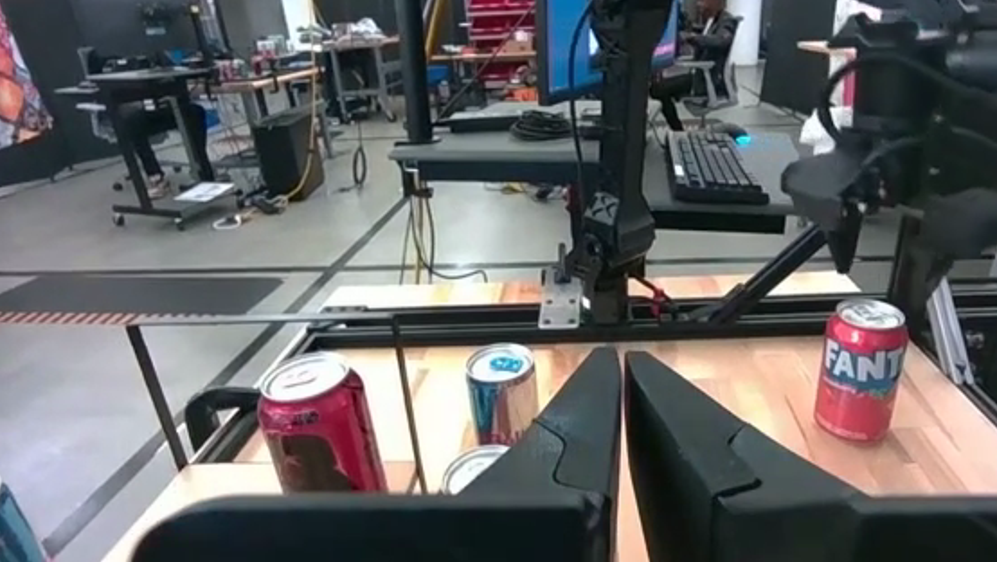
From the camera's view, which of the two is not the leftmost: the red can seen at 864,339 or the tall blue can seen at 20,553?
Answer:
the red can
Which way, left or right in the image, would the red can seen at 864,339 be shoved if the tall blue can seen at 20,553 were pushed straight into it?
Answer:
right
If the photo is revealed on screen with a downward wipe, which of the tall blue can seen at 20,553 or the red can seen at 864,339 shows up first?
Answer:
the red can
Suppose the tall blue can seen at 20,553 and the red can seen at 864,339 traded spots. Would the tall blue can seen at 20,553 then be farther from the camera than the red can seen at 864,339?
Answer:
yes
